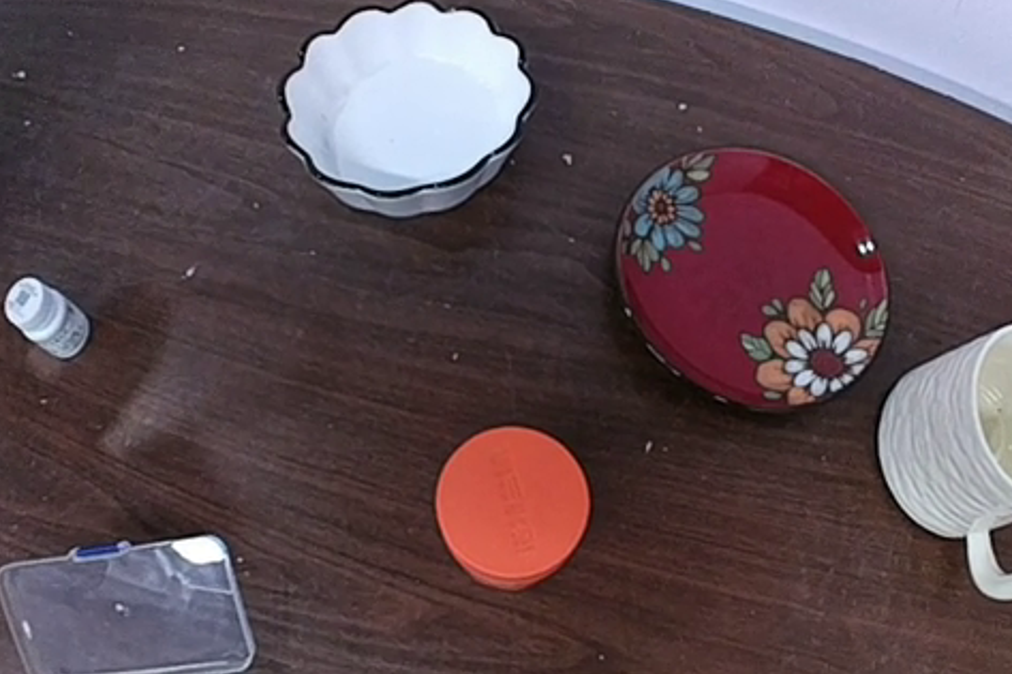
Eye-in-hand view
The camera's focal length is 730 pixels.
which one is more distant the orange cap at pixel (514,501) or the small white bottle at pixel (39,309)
the small white bottle
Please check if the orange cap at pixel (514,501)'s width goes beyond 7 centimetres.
no
